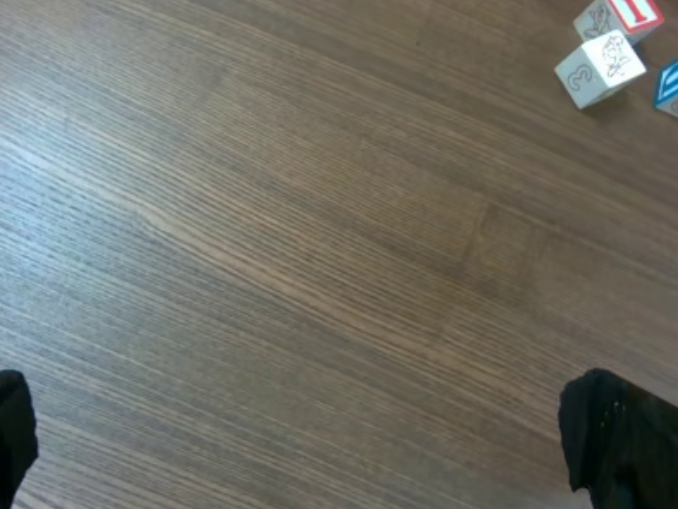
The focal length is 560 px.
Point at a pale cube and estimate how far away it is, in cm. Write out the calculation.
Pixel: (603, 66)
Endpoints: (583, 43), (614, 91)
Span in pixels = √((614 - 583)² + (91 - 43)²) = 57 px
Real span ≈ 3.2 cm
Depth = focal length · real span / span in pixels = 560 · 3.2 / 57 = 31.4 cm
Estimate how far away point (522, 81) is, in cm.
33.6
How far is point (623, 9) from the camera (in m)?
0.326
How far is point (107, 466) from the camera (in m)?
0.241
